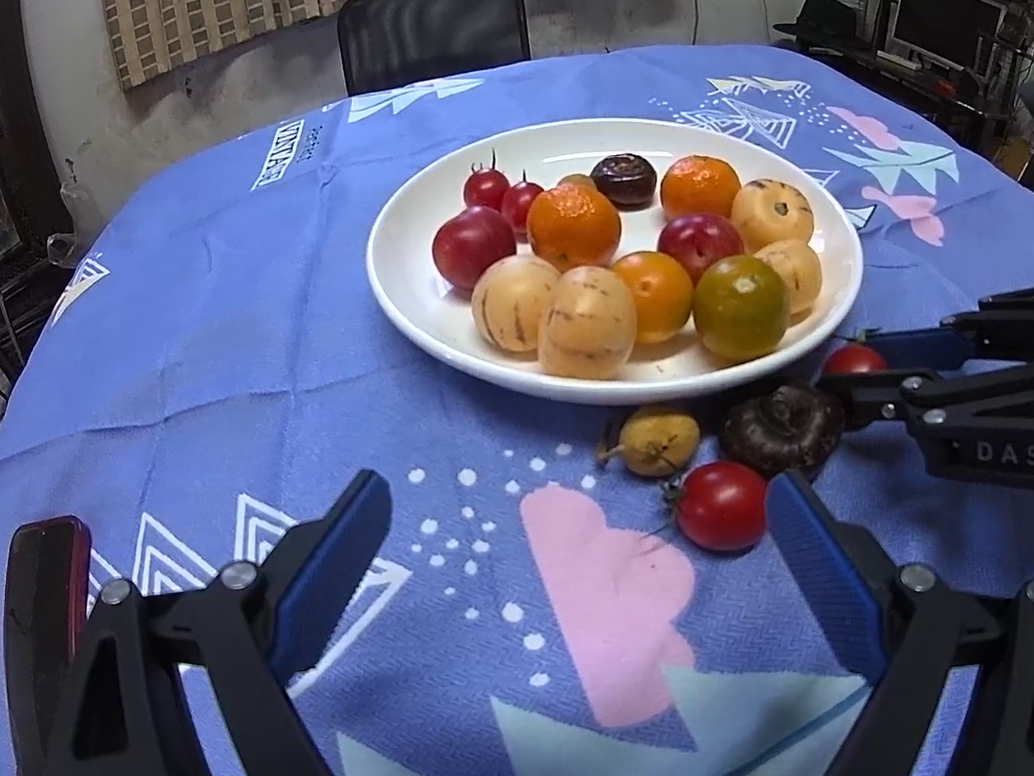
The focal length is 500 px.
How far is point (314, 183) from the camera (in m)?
0.356
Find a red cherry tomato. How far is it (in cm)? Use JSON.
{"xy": [722, 498], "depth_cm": 14.4}
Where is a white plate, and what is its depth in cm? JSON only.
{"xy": [525, 150], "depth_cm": 32.7}
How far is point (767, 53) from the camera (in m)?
0.578
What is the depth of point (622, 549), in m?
0.154
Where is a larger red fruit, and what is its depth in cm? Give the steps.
Pixel: (476, 238)
Edges: (439, 273), (504, 217)
Size in pixels = sqrt((504 - 439)^2 + (273 - 217)^2) = 86 px
True size ≈ 4.0 cm
Depth = focal length * true size / size in pixels = 500 * 4.0 / 86 = 23.3 cm
